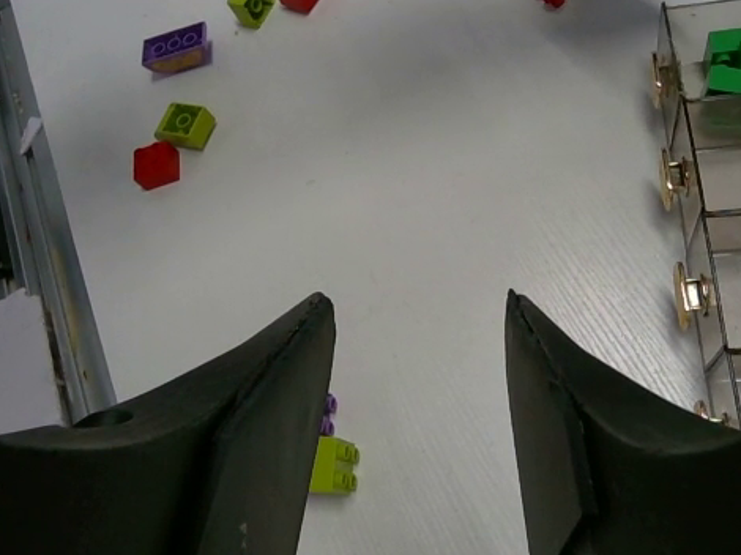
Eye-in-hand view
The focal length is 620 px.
Query: To push the yellow-green brick seen at 338,454 closer to the small green brick seen at 186,126, which way in the camera image should the gripper shove it, left or right?
Result: Left.
Query: To narrow the gap between the yellow-green brick seen at 338,454 and the small green brick seen at 186,126 by nudging only the small green brick seen at 186,126, which side of the small green brick seen at 186,126 do you touch, right or left, in the camera's view?
Result: Left.
